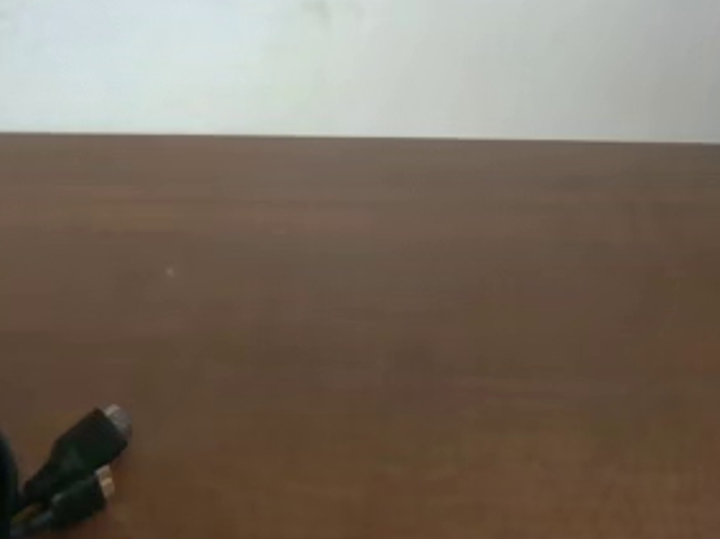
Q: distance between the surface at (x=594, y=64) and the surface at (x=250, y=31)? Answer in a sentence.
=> distance from the surface at (x=594, y=64) to the surface at (x=250, y=31) is roughly 24.7 cm
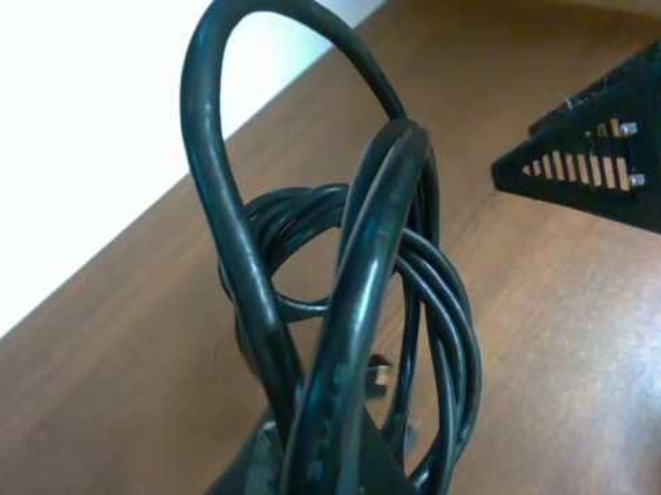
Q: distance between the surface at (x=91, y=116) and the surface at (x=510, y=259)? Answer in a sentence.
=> distance from the surface at (x=91, y=116) to the surface at (x=510, y=259) is roughly 52.8 cm
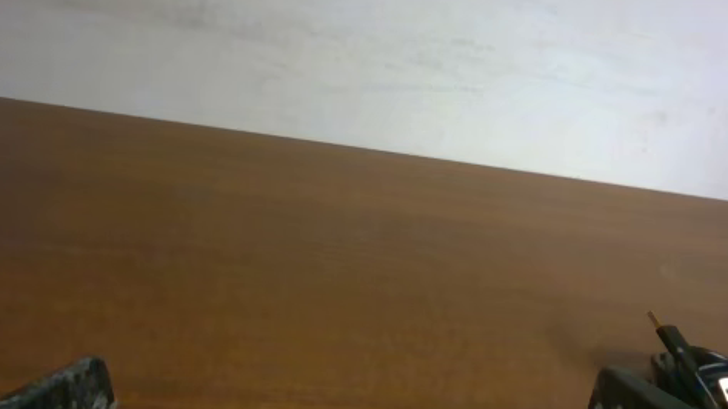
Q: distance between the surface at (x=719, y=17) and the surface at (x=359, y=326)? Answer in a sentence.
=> distance from the surface at (x=719, y=17) to the surface at (x=359, y=326) is roughly 54.4 cm
